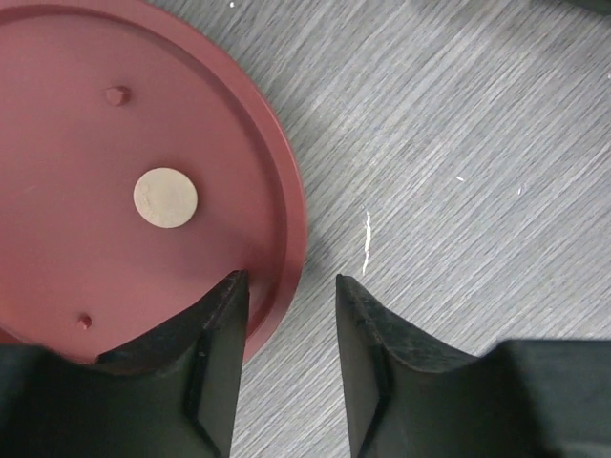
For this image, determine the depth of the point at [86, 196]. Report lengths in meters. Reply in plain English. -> The point at [86, 196] lies at roughly 0.14 m from the camera.
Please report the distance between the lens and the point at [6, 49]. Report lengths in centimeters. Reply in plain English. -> The z-distance from the camera to the point at [6, 49] is 12 cm.
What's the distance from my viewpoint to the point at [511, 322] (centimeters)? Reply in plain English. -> The range from the camera to the point at [511, 322] is 18 cm.
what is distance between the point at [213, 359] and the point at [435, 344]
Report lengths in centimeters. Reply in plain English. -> The 3D distance between the point at [213, 359] and the point at [435, 344] comes to 5 cm.
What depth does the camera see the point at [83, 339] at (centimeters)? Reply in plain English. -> Looking through the camera, the point at [83, 339] is about 16 cm away.
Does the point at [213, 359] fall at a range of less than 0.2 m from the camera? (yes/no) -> yes
